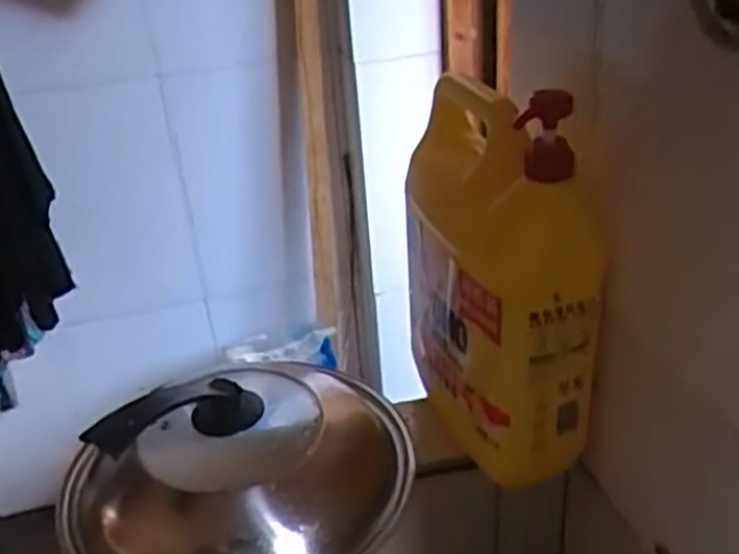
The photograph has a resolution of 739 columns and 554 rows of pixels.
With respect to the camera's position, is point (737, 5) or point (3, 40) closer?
point (737, 5)

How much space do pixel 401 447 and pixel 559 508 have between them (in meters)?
0.218

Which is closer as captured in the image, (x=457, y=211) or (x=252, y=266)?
(x=457, y=211)

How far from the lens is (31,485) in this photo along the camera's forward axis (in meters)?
1.559

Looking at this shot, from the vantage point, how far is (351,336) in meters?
1.576

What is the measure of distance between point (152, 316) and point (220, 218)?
229 millimetres

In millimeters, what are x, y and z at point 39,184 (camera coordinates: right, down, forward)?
(-508, -142, 1211)

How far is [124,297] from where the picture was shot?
1509mm

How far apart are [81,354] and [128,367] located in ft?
0.296

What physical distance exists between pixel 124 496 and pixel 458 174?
15.12 inches

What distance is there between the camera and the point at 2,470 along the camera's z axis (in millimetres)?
1547

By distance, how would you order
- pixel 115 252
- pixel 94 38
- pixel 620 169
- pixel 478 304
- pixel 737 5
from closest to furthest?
pixel 737 5 < pixel 620 169 < pixel 478 304 < pixel 94 38 < pixel 115 252

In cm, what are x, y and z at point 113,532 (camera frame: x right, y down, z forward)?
(-21.4, 21.3, 65.7)

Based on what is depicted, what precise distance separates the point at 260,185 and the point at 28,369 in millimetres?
562

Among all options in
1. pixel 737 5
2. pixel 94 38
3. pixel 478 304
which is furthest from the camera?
pixel 94 38

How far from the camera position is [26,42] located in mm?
1206

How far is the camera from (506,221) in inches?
24.12

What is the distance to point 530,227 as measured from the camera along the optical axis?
0.606 meters

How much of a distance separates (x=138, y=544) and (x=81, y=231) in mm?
916

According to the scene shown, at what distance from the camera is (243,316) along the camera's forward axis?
59.72 inches

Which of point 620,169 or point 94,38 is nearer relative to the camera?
point 620,169

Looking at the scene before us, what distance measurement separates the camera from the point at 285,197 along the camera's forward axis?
146.9 centimetres

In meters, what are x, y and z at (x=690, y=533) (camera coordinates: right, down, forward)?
(0.233, 0.187, 0.573)
